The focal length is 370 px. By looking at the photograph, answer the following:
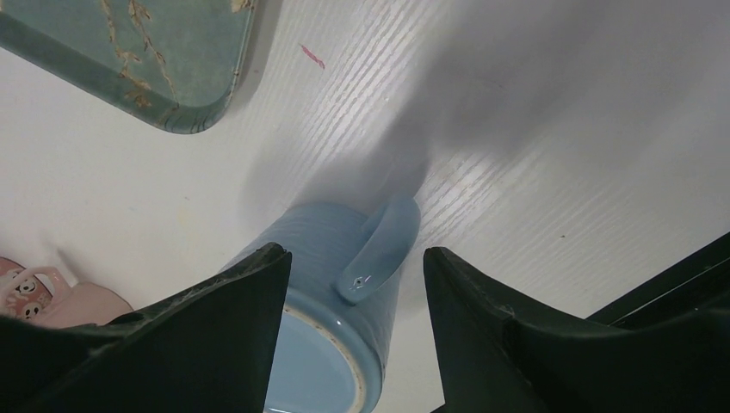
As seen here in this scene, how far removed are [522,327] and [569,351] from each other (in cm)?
1.5

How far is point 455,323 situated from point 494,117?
0.365 feet

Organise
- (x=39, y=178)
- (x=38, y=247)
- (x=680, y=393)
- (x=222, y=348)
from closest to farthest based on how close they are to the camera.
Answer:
1. (x=680, y=393)
2. (x=222, y=348)
3. (x=39, y=178)
4. (x=38, y=247)

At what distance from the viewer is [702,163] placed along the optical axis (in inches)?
6.41

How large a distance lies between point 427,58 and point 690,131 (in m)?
0.118

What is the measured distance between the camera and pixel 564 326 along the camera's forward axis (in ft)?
0.219

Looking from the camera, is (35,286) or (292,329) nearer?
(292,329)

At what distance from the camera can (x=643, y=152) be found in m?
0.167

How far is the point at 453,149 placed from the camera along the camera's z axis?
19.0cm

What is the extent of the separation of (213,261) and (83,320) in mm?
141

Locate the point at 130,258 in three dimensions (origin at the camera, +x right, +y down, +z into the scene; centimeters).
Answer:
(-19.4, 4.5, 30.8)

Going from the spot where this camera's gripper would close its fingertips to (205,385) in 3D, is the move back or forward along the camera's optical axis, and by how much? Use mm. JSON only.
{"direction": "back", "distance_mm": 78}

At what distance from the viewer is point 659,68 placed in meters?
0.151

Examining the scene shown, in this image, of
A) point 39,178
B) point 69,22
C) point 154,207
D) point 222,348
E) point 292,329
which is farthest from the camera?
point 39,178

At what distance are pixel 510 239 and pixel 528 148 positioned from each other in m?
0.053

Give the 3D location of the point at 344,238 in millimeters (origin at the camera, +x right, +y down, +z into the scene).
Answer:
(-9, 18, 191)

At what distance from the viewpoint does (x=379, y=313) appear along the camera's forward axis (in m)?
0.174

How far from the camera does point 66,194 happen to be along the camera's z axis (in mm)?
291

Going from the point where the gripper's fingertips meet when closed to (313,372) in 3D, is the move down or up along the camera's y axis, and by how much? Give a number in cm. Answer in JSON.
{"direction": "down", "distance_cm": 5.9}

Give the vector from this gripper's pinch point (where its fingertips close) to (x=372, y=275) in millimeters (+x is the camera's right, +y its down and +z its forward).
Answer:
(7, 11, 6)

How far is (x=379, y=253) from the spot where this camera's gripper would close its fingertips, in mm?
13

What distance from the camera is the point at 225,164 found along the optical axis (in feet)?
0.767

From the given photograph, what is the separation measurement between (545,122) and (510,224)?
0.189ft

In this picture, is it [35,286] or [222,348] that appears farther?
[35,286]

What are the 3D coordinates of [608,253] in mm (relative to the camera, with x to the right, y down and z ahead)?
(130, 26, 194)

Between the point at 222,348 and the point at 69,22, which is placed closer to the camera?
the point at 222,348

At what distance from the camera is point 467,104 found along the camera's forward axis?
17.8cm
